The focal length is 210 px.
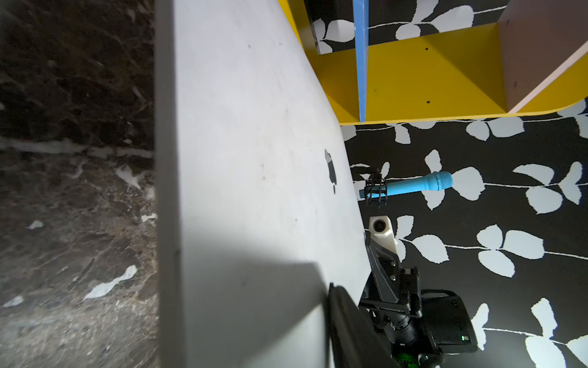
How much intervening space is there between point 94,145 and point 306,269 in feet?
0.460

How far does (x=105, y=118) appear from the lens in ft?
0.423

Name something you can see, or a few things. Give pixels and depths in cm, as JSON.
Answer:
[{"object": "laptop lid", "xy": [254, 143], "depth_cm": 6.6}]

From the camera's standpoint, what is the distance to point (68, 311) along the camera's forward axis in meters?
0.114

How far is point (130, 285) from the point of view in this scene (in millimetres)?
145

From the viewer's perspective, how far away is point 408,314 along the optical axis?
0.865ft

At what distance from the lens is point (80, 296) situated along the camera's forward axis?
0.119 metres

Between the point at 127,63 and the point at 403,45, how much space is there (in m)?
0.565

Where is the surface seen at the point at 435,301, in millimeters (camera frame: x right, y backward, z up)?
(217, -306, -171)

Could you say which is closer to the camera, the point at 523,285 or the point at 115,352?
the point at 115,352

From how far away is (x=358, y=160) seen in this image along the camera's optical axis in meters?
0.828

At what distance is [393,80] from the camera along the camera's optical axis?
0.477 meters

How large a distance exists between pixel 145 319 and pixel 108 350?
24mm

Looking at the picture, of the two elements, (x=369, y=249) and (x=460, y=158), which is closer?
(x=369, y=249)

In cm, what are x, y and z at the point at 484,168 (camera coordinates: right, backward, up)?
(64.6, -67.9, 3.0)

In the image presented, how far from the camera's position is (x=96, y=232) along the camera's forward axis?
0.126 metres

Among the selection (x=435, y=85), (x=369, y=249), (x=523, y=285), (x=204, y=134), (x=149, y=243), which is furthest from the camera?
(x=523, y=285)

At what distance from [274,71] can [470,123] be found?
0.895 meters
